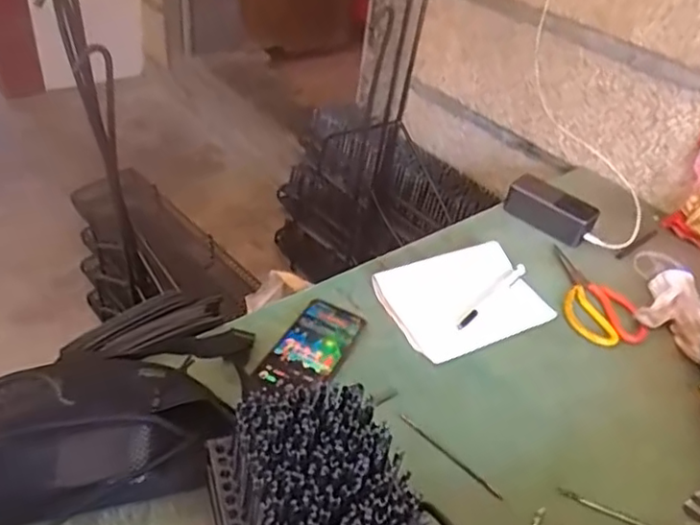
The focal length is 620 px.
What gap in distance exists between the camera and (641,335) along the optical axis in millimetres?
797

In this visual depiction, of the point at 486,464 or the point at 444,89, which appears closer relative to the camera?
the point at 486,464

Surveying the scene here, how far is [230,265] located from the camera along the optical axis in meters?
1.323

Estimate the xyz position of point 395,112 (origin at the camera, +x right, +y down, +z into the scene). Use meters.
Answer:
(0.094, -0.313, 1.305)

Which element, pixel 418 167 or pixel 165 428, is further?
pixel 418 167

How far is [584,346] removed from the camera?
2.554 ft

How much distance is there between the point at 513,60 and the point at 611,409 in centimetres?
78.9

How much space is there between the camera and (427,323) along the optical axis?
2.491 feet

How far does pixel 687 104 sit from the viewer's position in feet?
3.224

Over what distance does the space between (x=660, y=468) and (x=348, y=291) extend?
15.53 inches

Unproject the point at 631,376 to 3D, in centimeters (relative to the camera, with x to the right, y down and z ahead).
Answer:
(33.2, 13.5, 74.1)

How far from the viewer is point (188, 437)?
1.795 ft

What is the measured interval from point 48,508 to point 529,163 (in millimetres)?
1034

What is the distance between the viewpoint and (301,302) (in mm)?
770

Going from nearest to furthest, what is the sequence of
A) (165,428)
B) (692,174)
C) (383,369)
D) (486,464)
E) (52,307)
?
(165,428) → (486,464) → (383,369) → (692,174) → (52,307)

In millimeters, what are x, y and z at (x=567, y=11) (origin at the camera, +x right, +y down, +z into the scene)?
(363, -420, 1049)

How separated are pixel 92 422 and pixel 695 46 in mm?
967

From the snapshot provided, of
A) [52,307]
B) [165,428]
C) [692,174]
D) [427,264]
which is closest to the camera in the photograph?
[165,428]

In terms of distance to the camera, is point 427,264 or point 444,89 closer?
point 427,264

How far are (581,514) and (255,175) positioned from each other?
4.197ft

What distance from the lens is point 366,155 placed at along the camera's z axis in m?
1.388

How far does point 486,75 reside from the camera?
50.34 inches

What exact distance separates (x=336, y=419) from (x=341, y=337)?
0.833 ft
